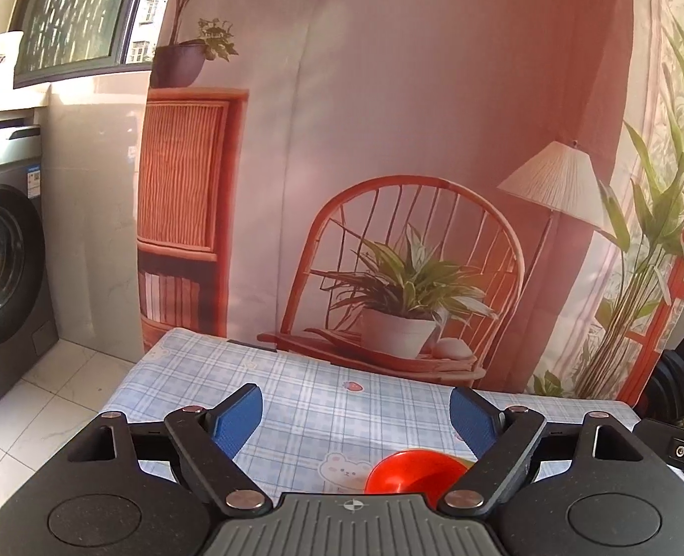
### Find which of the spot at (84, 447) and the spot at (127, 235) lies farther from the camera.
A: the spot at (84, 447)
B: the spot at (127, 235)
B

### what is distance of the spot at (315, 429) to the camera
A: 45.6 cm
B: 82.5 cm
A

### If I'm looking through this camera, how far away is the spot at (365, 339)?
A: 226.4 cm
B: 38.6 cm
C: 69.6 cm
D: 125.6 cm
C

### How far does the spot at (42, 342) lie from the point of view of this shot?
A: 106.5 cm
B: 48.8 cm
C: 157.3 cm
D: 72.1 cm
A

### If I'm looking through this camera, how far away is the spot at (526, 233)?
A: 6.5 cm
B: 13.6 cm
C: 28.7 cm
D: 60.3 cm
D

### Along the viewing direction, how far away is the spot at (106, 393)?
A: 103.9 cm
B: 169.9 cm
A

